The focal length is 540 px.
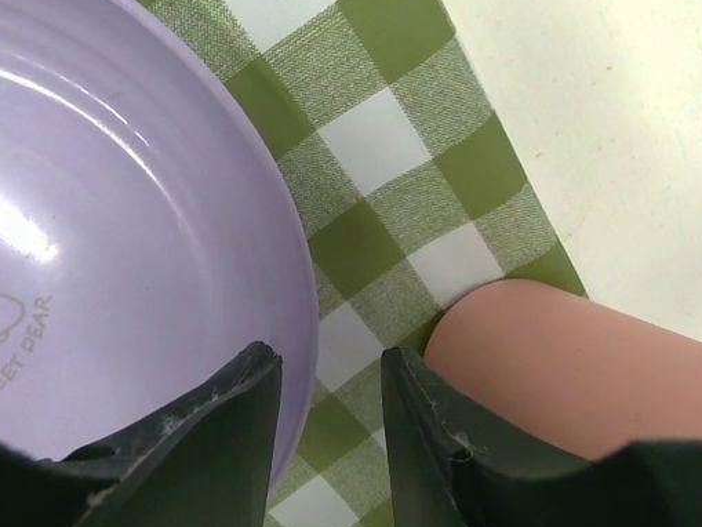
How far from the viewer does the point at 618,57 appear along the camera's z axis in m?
0.177

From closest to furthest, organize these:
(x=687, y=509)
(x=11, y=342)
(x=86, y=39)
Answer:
(x=687, y=509), (x=86, y=39), (x=11, y=342)

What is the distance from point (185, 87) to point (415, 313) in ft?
0.330

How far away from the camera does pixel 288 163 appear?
158mm

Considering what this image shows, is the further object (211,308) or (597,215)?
(597,215)

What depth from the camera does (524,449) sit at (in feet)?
0.245

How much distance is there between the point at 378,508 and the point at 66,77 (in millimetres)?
174

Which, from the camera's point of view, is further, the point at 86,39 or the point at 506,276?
the point at 506,276

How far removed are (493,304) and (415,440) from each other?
91 mm

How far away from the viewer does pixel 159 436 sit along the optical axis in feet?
0.261

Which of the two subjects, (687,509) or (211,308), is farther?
(211,308)

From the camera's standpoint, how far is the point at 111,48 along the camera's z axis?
0.130 m

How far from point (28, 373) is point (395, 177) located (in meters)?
0.122

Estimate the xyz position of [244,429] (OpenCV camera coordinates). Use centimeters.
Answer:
(-1.9, 3.0, 9.4)

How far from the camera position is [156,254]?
15.2cm

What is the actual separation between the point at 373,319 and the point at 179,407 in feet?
0.316

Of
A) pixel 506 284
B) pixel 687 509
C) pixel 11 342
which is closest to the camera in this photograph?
pixel 687 509

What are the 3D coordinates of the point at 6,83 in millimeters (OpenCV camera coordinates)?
(-85, -44, 132)

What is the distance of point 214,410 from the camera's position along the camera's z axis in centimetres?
9.0

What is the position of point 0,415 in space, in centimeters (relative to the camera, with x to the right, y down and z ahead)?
(-10.4, 4.5, 15.4)

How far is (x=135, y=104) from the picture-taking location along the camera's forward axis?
0.450ft

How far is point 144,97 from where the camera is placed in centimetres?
13.6

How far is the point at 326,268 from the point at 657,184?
12.4cm
